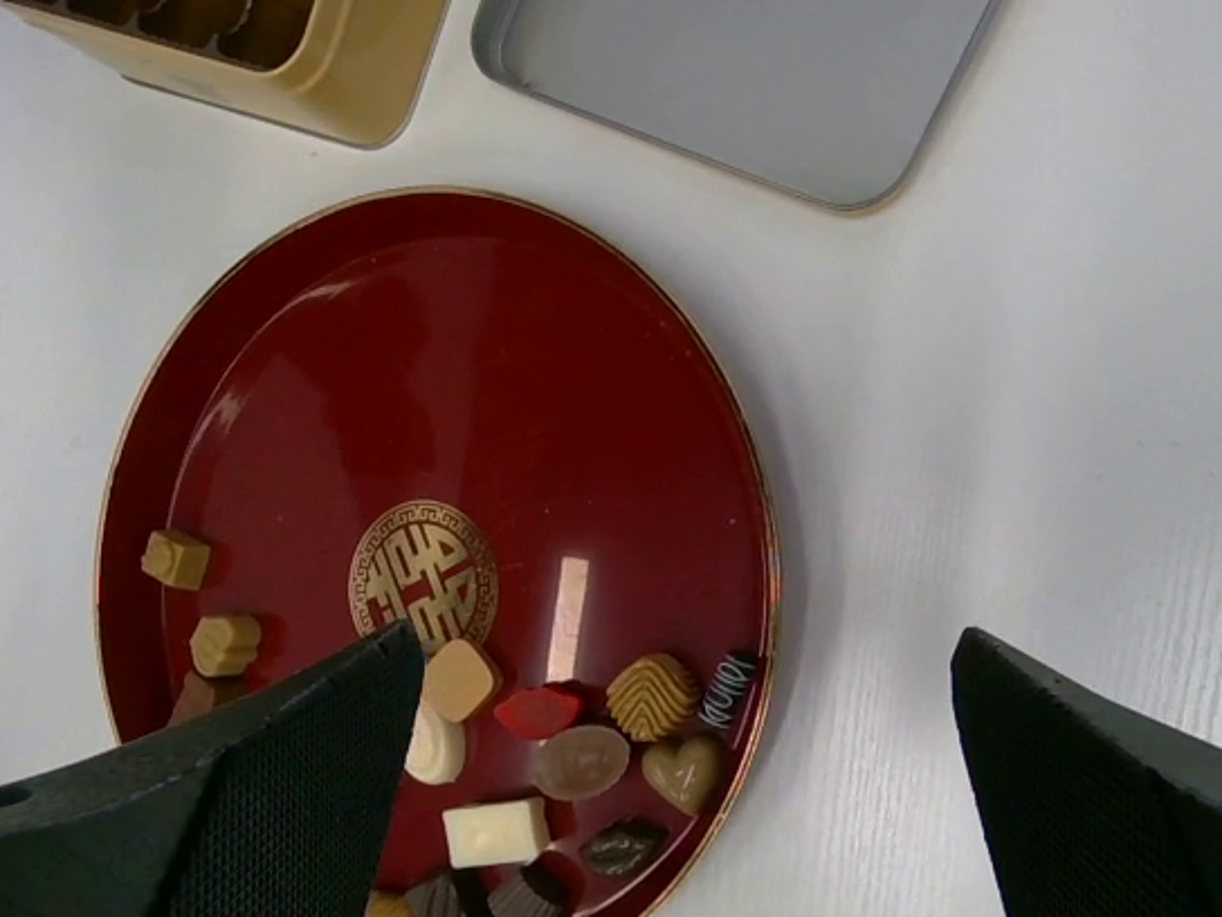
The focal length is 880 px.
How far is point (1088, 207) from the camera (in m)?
0.278
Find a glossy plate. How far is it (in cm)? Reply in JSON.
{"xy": [434, 414], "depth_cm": 34.9}
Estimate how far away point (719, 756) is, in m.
0.299
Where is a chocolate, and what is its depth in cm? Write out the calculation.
Pixel: (623, 848)
Edge pixels: (592, 870), (659, 825)
Size in pixels = √((659 - 592)² + (870 - 825)²) = 81 px
Physical size ≈ 2.9 cm
Distance from the camera = focal length · physical size / size in pixels = 880 · 2.9 / 81 = 31.5 cm
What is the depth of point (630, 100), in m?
0.329
